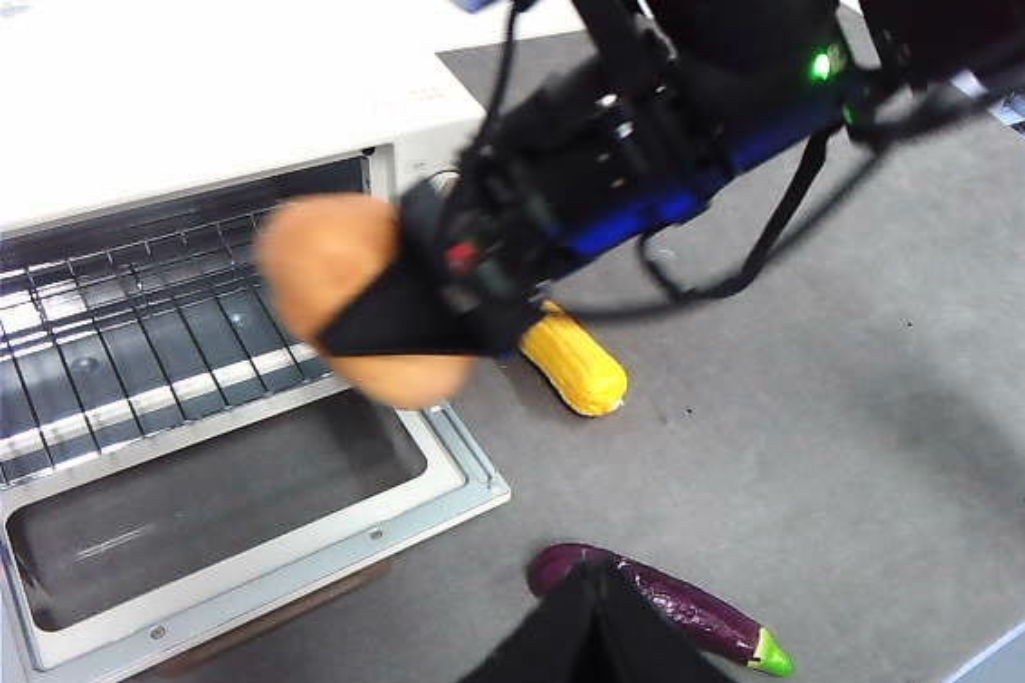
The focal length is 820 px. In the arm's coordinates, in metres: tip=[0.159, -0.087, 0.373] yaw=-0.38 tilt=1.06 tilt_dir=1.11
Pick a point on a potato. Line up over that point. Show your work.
Potato: pixel (335, 274)
Spot straight below the gripper: below the picture
Error right in the picture ~ -0.088 m
Error up in the picture ~ 0.197 m
Picture right, in the arm's axes = (cos(yaw), sin(yaw)) = (cos(-0.38), sin(-0.38)) = (0.929, -0.371)
Picture up, in the arm's axes = (-sin(yaw), cos(yaw)) = (0.371, 0.929)
Move = error right * picture right + error up * picture up = -0.088 * (0.929, -0.371) + 0.197 * (0.371, 0.929) = (-0.009, 0.216) m
New position = tip + move = (0.159, -0.087) + (-0.009, 0.216) = (0.150, 0.129) m
Distance to move = sqrt((-0.009)**2 + 0.216**2) = 0.216 m
Lined up before moving (within 0.02 m)? 0.216 >= 0.02, so no
